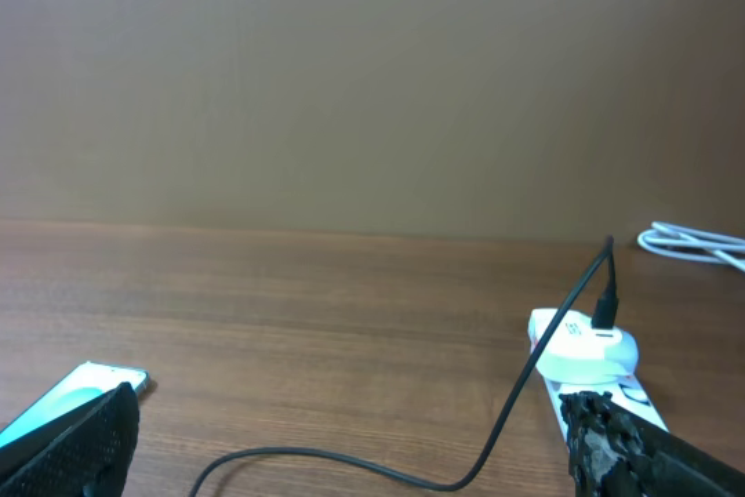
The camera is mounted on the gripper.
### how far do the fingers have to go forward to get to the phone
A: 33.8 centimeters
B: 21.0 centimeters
B

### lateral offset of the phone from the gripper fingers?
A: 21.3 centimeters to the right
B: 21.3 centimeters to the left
B

